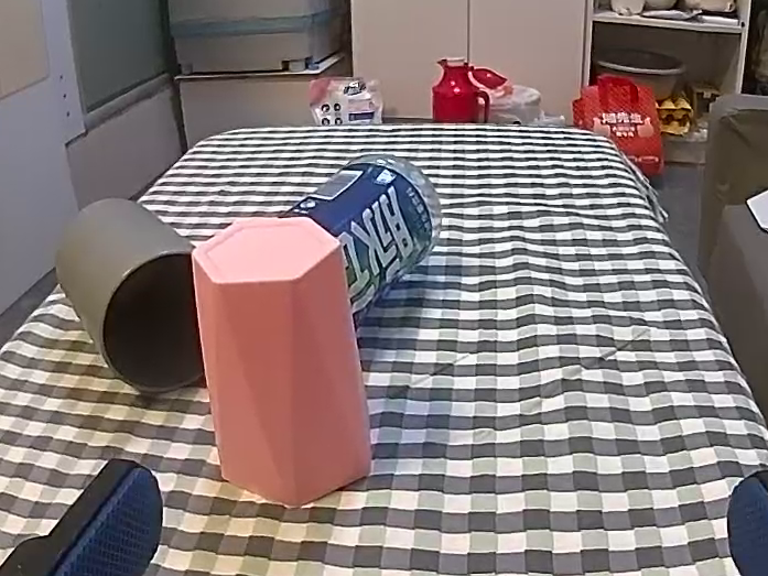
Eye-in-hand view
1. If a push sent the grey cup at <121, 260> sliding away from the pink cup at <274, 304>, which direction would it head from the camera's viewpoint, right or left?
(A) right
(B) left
B
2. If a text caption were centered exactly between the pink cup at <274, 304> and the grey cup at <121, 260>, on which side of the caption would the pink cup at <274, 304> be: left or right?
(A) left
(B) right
B
